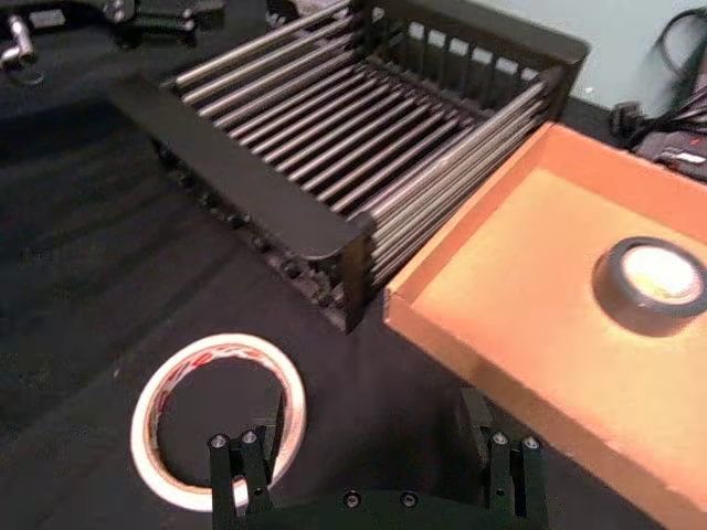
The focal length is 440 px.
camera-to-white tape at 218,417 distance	24 centimeters
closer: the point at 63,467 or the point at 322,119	The point at 63,467
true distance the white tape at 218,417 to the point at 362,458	8 centimeters
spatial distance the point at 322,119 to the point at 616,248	26 centimeters
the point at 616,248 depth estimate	27 centimeters
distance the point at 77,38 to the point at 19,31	31 centimeters
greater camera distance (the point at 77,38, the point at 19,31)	The point at 77,38
